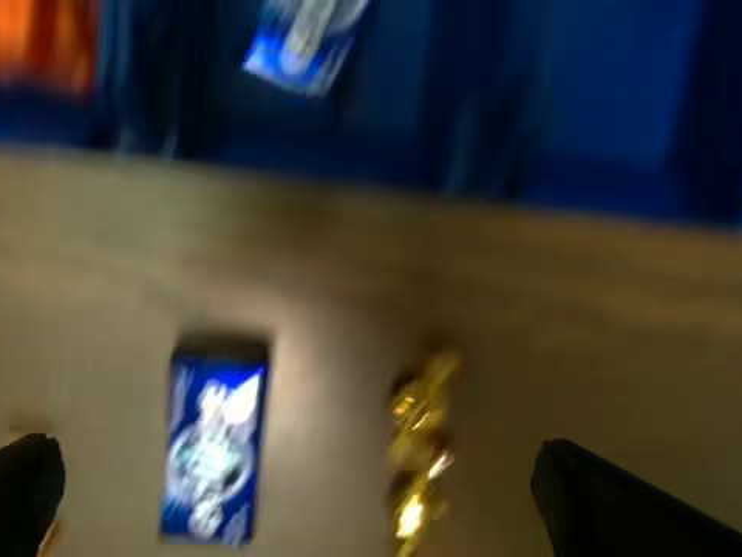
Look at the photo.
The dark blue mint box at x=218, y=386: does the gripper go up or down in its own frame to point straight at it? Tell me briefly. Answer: Go down.
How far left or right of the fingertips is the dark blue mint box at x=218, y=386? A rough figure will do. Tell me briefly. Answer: I'd say 0.03 metres to the left.
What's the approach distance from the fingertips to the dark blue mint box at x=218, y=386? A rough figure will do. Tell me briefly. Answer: The dark blue mint box at x=218, y=386 is 0.07 metres ahead.
